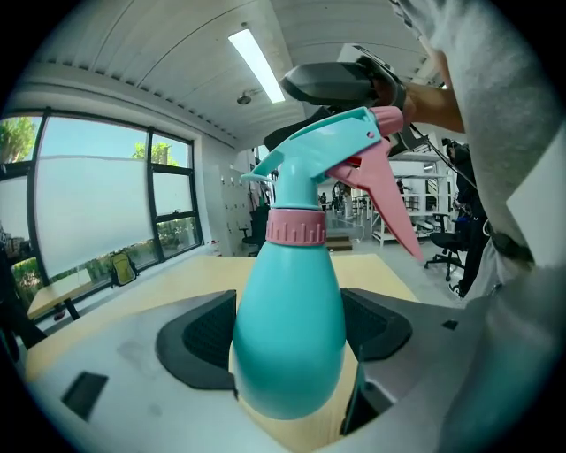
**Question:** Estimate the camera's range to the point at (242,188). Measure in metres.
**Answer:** Roughly 2.976 m.

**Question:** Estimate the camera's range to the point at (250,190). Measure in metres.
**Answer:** Roughly 3.824 m.

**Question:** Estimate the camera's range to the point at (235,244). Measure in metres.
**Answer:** Roughly 2.624 m.

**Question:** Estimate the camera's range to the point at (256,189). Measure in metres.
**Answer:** Roughly 3.954 m.

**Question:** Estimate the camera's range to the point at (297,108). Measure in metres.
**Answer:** Roughly 2.193 m.

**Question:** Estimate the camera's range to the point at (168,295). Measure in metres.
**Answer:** Roughly 0.353 m.

